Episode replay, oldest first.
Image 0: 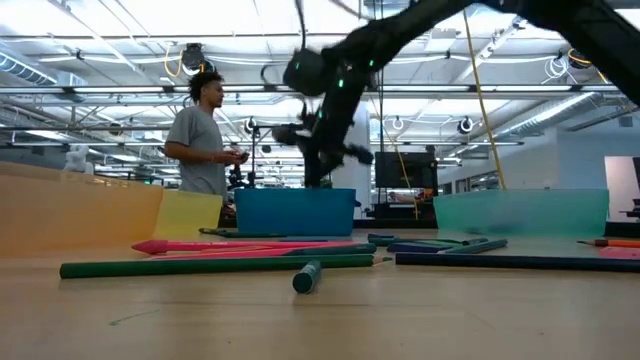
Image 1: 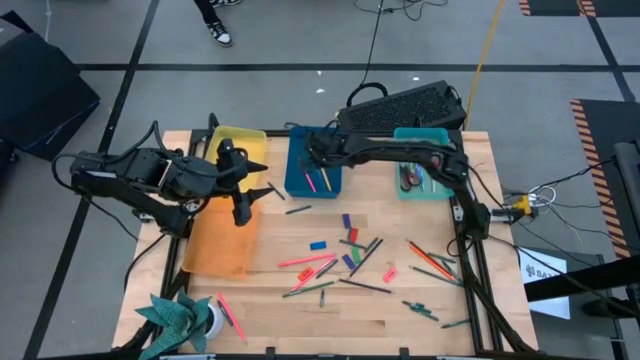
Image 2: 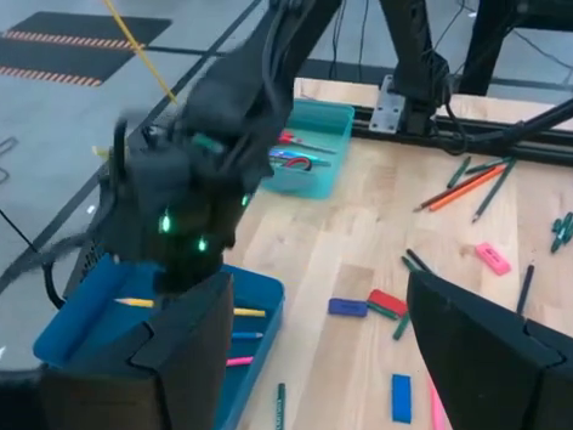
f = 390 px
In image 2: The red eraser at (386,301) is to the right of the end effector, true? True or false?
true
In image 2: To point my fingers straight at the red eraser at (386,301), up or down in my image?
It has to go down to point at the red eraser at (386,301).
